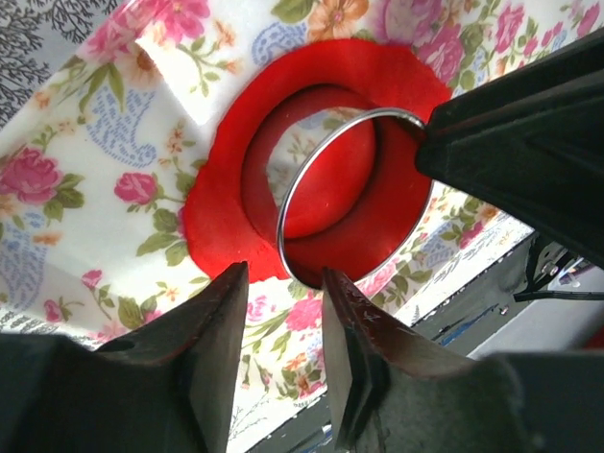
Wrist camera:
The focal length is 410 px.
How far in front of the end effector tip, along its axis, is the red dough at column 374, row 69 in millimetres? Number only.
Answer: 66
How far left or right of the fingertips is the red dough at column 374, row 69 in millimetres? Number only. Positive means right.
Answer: 34
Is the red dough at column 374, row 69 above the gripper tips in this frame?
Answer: yes
